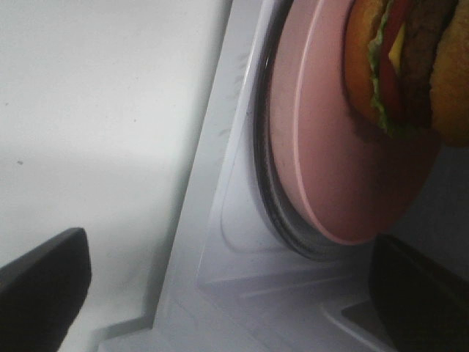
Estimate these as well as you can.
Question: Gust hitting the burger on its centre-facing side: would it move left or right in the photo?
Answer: Right

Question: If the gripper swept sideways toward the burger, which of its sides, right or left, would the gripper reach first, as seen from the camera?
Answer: Left

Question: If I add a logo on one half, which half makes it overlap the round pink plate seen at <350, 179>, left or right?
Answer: Right

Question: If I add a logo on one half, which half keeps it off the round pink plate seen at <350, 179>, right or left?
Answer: Left

